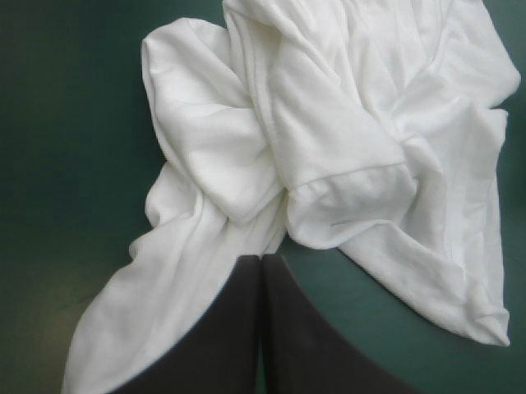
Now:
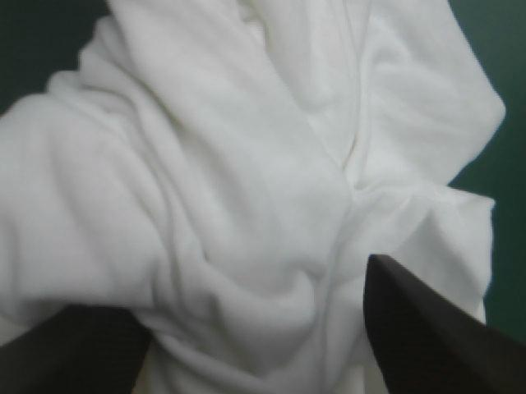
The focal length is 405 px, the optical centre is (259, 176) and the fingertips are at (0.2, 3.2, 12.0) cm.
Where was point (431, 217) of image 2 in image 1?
[471, 108]
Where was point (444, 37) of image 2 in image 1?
[487, 33]
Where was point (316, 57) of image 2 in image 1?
out of view
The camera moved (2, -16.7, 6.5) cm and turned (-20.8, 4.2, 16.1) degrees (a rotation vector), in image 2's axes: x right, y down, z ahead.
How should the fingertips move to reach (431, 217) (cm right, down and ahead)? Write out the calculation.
In image 1: (471, 108)
Lens distortion: small
Corrected for the turn = (471, 108) rotated by (20.8, -4.2, -16.1) degrees = (414, -117)
Parallax in y = -117 - 217 = -334 px
Pixels from centre = -117 - 176 = -293 px
Depth = (focal length * move down - pixels from centre * move ahead) / parallax = (405 * (-16.7) - (-293) * 6.5) / (-334) = (-6763.5 - (-1904.5)) / (-334) = -4859 / (-334) = 14.5 cm
Right of the camera = (x - centre x) * depth / focal length = (431 - 259) * 14.5 / 405 = 6.2 cm
Down from the camera = (y - centre y) * depth / focal length = (217 - 176) * 14.5 / 405 = 1.5 cm
From the fingertips = (right, down, depth) - fingertips = (6.2, 1.5, 14.5) - (0.2, 3.2, 12.0) = (6.0, -1.7, 2.5) cm
Between the fingers? no
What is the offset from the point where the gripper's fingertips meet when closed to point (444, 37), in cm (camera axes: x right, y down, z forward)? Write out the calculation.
In image 1: (487, 33)
Lens distortion: small
Corrected for the turn = (487, 33) rotated by (20.8, -4.2, -16.1) degrees = (421, -229)
Parallax in y = -229 - 37 = -266 px
Pixels from centre = -229 - 176 = -405 px
Depth = (focal length * move down - pixels from centre * move ahead) / parallax = (405 * (-16.7) - (-405) * 6.5) / (-266) = (-6763.5 - (-2632.5)) / (-266) = -4131 / (-266) = 15.5 cm
Right of the camera = (x - centre x) * depth / focal length = (444 - 259) * 15.5 / 405 = 7.1 cm
Down from the camera = (y - centre y) * depth / focal length = (37 - 176) * 15.5 / 405 = -5.3 cm
From the fingertips = (right, down, depth) - fingertips = (7.1, -5.3, 15.5) - (0.2, 3.2, 12.0) = (6.9, -8.5, 3.5) cm
Between the fingers? no
